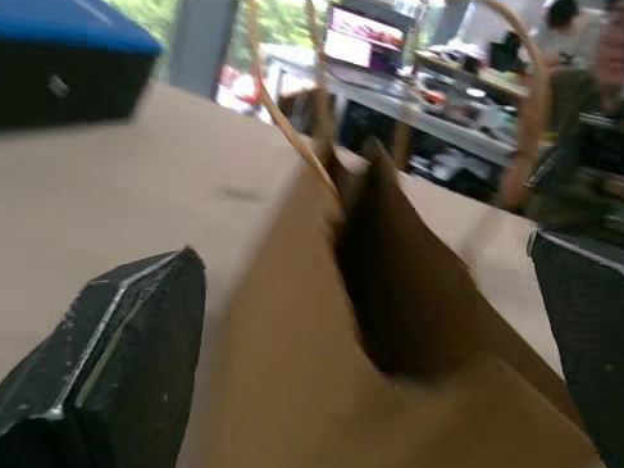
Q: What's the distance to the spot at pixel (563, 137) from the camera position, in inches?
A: 11.8 inches.
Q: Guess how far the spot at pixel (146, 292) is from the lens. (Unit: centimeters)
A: 7.3 centimeters.
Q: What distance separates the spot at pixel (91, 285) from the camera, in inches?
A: 3.0 inches.
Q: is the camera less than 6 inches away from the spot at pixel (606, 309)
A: Yes.
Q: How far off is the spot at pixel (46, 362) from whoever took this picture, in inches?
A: 2.4 inches.
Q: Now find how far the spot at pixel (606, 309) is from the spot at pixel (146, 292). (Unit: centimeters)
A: 6.8 centimeters.
